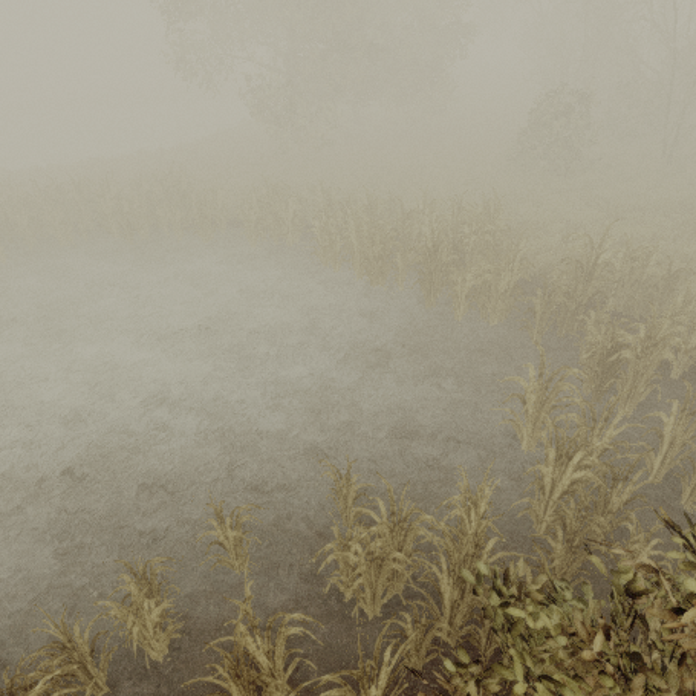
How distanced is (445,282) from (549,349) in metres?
3.15

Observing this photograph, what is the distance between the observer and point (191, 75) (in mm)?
24686

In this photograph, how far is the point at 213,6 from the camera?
23161 mm

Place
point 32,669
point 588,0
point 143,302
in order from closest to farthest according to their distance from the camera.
point 32,669 < point 143,302 < point 588,0

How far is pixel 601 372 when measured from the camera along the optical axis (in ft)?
29.1

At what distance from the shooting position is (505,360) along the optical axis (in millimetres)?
10495

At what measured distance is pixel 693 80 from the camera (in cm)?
1935

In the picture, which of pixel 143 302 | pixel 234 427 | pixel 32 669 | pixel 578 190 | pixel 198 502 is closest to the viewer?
pixel 32 669

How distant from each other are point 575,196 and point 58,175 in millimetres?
24749

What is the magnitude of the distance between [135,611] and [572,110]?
22.6 m

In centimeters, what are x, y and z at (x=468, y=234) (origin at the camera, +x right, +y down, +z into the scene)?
(290, -270, 1260)

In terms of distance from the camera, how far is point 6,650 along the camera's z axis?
5376 millimetres

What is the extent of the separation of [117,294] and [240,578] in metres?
10.6

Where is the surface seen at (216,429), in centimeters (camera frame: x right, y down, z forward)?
(-248, 154, 889)

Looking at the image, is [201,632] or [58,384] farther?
[58,384]

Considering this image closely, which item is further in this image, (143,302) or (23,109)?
(23,109)

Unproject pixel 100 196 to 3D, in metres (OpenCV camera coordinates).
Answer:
(-8.94, -5.39, 17.40)

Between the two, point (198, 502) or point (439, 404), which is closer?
point (198, 502)

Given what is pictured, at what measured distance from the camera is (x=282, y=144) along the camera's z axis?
23584mm

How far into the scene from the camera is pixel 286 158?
24770 mm

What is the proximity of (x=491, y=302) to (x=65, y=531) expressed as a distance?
374 inches

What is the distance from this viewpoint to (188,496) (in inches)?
295

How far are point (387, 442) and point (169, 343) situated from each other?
6.20 meters
